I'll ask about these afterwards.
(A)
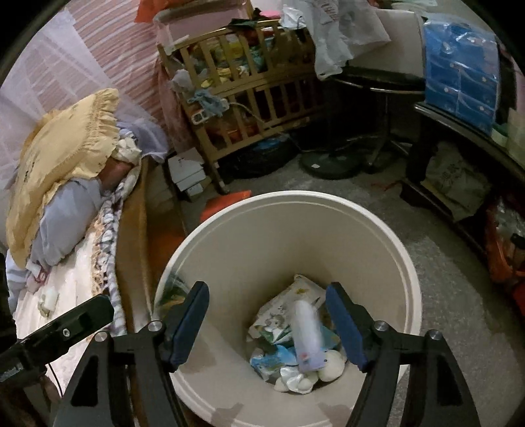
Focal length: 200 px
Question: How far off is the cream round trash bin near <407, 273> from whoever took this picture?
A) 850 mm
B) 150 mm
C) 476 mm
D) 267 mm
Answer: B

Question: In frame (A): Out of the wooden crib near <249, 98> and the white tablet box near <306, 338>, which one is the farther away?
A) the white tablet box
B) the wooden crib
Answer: B

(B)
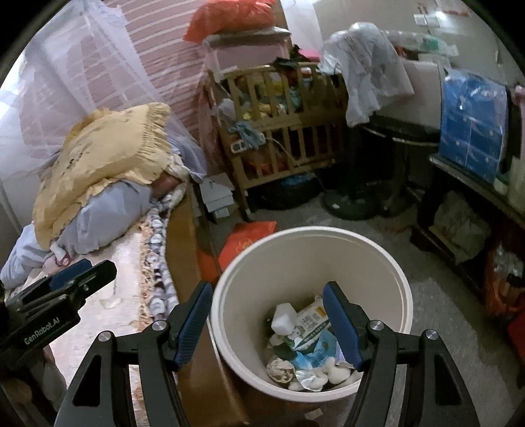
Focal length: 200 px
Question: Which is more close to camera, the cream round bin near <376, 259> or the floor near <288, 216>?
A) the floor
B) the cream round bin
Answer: B

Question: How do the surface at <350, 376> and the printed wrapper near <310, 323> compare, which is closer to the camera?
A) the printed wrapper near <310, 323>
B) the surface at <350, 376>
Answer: B

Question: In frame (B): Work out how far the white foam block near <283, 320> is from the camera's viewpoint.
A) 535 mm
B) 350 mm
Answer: B

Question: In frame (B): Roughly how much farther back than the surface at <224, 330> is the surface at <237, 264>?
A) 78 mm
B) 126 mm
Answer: A

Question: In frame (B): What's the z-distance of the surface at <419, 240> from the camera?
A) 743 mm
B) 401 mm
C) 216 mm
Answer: A

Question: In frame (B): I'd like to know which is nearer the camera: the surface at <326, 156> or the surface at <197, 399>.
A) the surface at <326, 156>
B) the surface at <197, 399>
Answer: B

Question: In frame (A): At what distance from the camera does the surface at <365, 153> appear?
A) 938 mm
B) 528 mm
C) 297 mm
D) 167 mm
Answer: A

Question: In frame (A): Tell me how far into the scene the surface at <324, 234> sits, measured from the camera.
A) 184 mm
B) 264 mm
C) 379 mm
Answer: B

